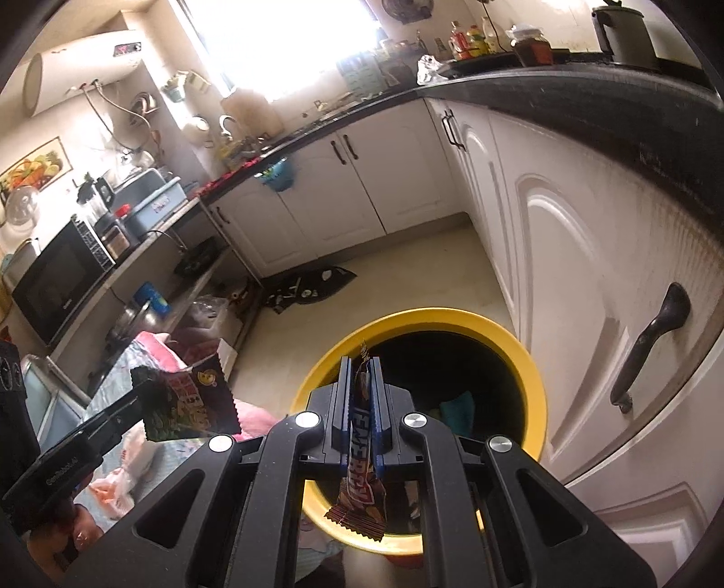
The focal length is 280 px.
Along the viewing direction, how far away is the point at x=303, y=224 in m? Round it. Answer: Roughly 1.4 m.
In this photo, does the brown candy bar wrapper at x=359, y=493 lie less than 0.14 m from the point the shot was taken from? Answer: yes
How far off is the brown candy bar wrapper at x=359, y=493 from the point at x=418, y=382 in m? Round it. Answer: Somewhere around 0.3 m.
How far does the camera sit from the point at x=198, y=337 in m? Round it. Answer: Maybe 1.2 m.
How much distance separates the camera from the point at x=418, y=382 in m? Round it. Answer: Approximately 0.4 m.
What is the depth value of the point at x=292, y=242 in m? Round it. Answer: 1.5 m or so.
